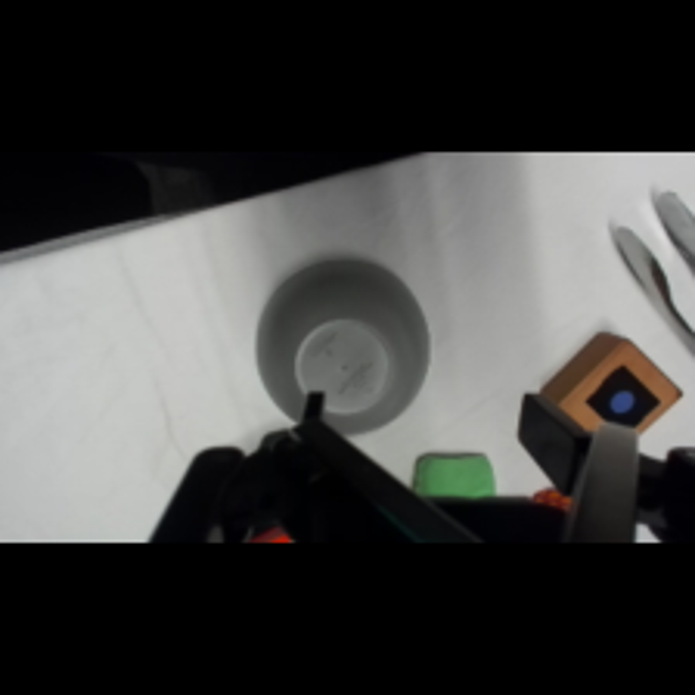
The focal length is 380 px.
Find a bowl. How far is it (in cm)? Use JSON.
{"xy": [342, 342], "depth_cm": 31.4}
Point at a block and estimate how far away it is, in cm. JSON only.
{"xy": [612, 395], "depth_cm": 36.0}
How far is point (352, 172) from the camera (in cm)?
34.2
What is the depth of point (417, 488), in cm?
39.6
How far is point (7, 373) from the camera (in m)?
0.374
